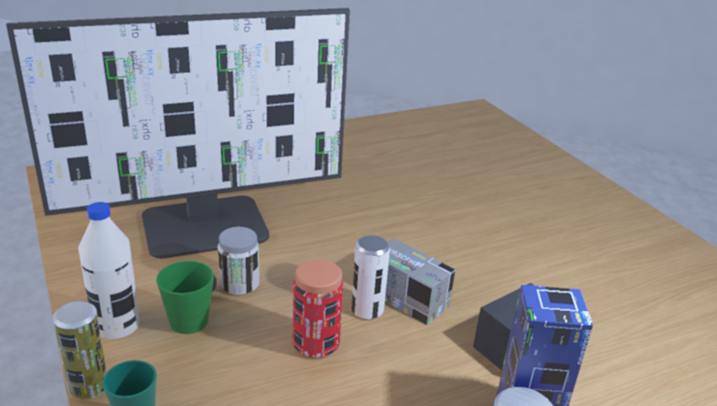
Looking through the camera, the monitor @ (182,114) is about 47.0 inches away.
In this image, the depth of the box @ (417,282) is roughly 43.2 inches.
distance from the jar @ (317,308) to the box @ (417,282) is roughly 7.4 inches
